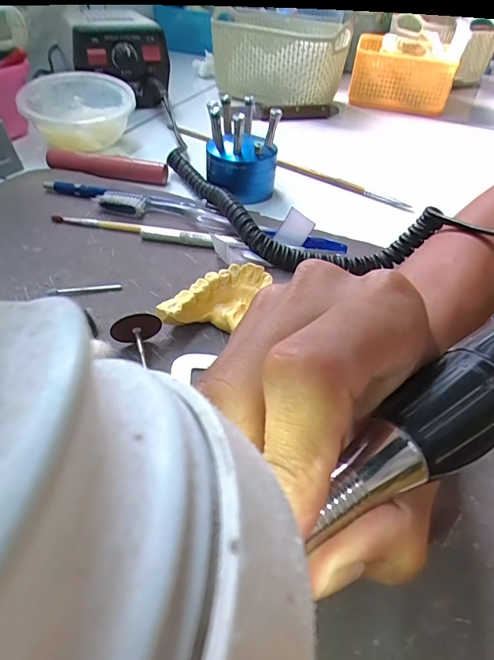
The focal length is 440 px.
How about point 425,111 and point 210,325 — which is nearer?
point 210,325

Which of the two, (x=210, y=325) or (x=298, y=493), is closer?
(x=298, y=493)

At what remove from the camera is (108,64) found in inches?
19.03

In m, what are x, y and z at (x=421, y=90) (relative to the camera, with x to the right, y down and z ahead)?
(0.217, -0.299, 0.551)

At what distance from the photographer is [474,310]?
21.2 centimetres

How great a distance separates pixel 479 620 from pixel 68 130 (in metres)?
0.43

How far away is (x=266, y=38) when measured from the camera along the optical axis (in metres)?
0.50

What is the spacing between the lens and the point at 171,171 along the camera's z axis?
1.283ft

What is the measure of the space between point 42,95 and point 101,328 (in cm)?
29.2

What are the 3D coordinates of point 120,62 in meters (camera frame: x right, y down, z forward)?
(-0.138, -0.292, 0.482)

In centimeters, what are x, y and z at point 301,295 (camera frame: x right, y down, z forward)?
(1.6, -1.0, 12.9)

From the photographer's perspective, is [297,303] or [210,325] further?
[210,325]

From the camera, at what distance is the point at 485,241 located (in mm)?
231

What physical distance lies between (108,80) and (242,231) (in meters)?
0.26

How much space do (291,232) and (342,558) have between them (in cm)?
24.0

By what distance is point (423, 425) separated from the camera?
11.1 cm

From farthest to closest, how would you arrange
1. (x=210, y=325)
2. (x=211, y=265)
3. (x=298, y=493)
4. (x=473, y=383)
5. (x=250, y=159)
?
(x=250, y=159) > (x=211, y=265) > (x=210, y=325) > (x=473, y=383) > (x=298, y=493)

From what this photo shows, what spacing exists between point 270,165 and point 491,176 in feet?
1.43

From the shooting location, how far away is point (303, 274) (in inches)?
5.27

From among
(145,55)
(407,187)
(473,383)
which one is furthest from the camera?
(407,187)

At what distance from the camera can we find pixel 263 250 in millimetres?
295

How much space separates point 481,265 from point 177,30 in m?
0.76

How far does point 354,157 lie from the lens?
0.57m
